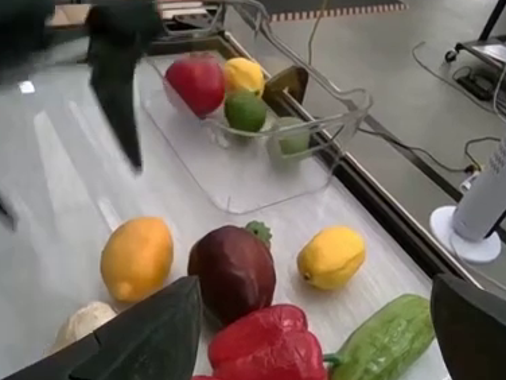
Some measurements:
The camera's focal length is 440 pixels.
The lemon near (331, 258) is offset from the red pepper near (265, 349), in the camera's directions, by 5.5 cm right, 5.4 cm up and 8.8 cm forward.
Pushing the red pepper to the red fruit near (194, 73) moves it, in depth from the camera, farther
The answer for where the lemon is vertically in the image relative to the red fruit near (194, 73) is down.
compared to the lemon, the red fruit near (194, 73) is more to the left in this shot.
